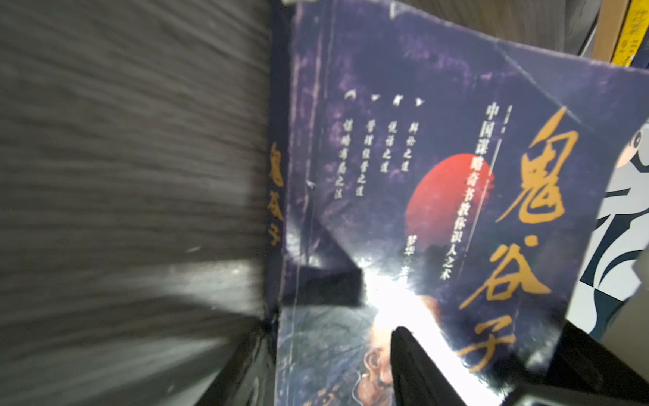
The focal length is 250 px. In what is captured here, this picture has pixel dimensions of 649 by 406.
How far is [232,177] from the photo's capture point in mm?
66

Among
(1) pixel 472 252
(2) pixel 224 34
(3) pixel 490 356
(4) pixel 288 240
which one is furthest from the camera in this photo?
(3) pixel 490 356

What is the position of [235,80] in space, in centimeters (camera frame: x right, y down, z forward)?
(-2.0, -2.6, 5.7)

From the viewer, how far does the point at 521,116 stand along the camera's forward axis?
0.08 metres

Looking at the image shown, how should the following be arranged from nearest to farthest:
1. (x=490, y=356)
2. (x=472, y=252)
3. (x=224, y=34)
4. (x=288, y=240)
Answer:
(x=224, y=34) < (x=288, y=240) < (x=472, y=252) < (x=490, y=356)

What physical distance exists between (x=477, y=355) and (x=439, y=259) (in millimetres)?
61

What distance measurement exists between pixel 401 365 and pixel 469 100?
8.2cm

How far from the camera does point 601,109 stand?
0.291ft

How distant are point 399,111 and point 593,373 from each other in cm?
18.2

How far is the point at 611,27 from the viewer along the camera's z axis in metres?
0.16

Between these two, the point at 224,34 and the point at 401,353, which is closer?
the point at 224,34

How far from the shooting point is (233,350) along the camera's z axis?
9.1cm

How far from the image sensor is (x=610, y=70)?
0.09m

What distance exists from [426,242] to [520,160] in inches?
1.73

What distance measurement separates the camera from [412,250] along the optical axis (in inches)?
3.58

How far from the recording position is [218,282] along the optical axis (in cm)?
7.6

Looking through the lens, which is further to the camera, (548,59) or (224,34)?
(548,59)

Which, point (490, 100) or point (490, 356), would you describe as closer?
point (490, 100)

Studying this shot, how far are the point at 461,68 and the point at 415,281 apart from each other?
2.74 inches

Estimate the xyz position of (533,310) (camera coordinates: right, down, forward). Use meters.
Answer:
(0.102, 0.049, 0.122)

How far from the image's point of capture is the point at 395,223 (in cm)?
8.5

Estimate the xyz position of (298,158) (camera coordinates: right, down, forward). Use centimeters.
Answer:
(-0.7, -1.1, 6.7)
